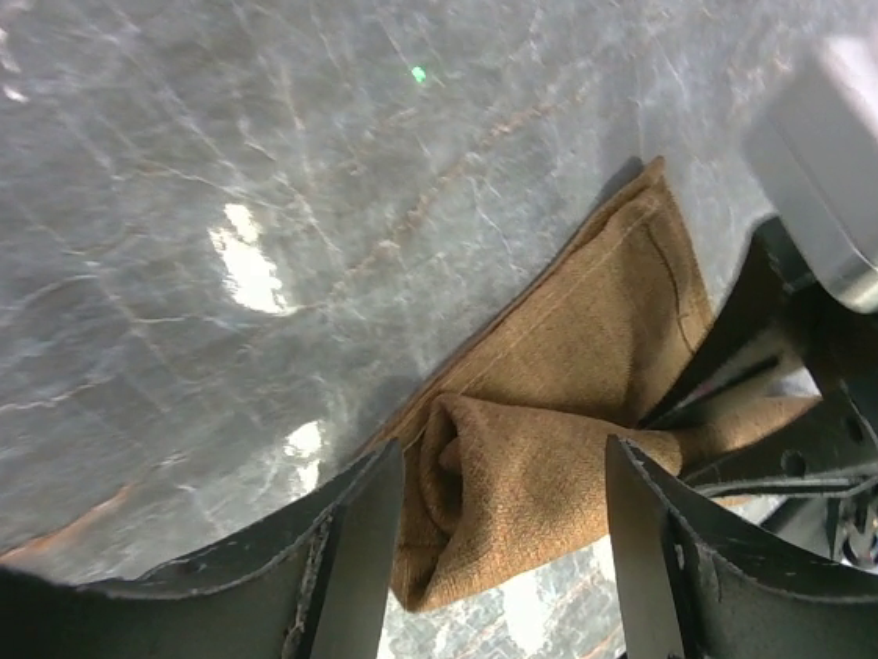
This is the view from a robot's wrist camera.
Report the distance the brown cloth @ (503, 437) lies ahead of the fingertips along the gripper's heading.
around 1.9 centimeters
